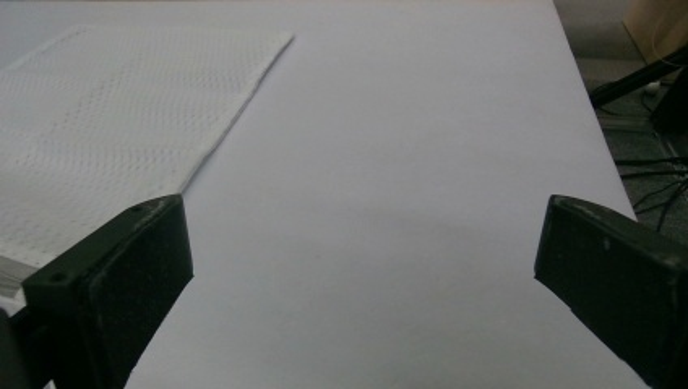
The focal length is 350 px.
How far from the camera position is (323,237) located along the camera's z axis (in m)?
0.183

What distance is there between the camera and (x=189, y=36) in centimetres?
37.6

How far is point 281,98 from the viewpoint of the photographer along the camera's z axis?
0.908 ft

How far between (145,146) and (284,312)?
0.172 m

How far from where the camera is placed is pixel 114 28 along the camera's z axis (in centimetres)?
42.2

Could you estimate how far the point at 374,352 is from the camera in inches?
5.57

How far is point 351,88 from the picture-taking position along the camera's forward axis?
0.276 meters

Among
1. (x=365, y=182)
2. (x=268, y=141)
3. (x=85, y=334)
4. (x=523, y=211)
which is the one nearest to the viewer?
(x=85, y=334)

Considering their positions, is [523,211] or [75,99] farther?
[75,99]

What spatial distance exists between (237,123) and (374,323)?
178 millimetres

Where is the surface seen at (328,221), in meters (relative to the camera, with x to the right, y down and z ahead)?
(-0.008, 0.015, 0.190)

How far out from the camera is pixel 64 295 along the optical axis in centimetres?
5.5

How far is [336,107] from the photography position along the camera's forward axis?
260 mm

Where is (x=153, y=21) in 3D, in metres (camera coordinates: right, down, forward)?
(-0.229, -0.208, 0.422)

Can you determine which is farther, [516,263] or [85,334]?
[516,263]

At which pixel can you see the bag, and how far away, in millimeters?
(106,138), 264 millimeters

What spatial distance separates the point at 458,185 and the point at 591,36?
1655mm

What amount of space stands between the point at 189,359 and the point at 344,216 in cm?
9.7
